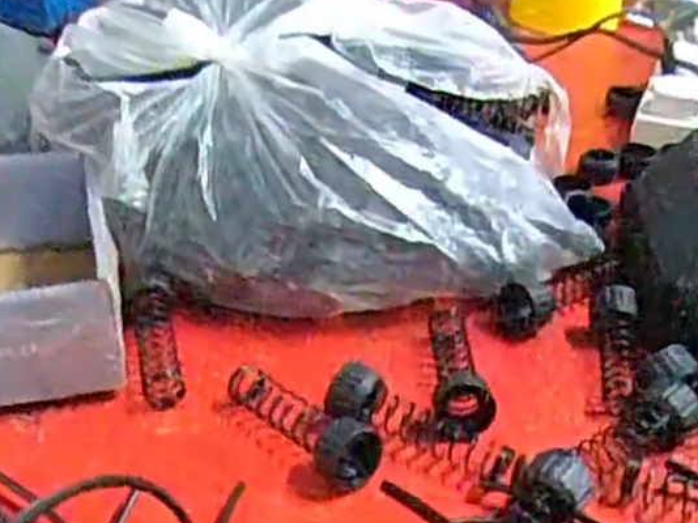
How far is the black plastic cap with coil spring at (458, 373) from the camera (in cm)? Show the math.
Opposite edges: (460, 305), (464, 442)
True size ~ 7.6 cm
Apparent size = sqrt((464 - 460)**2 + (442 - 305)**2) = 137 px
Focal length ~ 980 px
Depth = focal length * true size / apparent size = 980 * 7.6 / 137 = 54.4 cm
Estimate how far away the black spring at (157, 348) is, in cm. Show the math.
Opposite edges: (146, 288), (165, 411)
True size ~ 6.8 cm
Apparent size = sqrt((165 - 146)**2 + (411 - 288)**2) = 124 px
Depth = focal length * true size / apparent size = 980 * 6.8 / 124 = 53.7 cm
